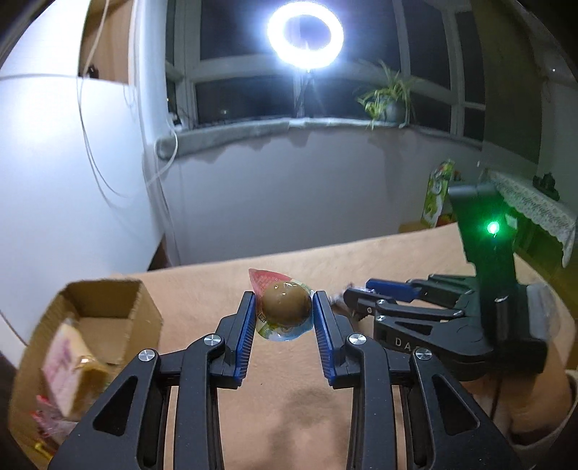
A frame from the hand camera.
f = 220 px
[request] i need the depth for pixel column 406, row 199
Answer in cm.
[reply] Around 78.8 cm.
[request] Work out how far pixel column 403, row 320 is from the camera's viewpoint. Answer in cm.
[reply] Around 11.1 cm.
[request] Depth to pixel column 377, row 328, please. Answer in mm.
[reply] Around 113 mm.
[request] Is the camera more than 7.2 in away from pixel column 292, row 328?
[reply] Nope.
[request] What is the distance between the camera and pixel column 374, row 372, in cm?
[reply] Around 5.8 cm.
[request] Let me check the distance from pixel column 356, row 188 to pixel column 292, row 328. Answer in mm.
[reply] Around 703 mm.
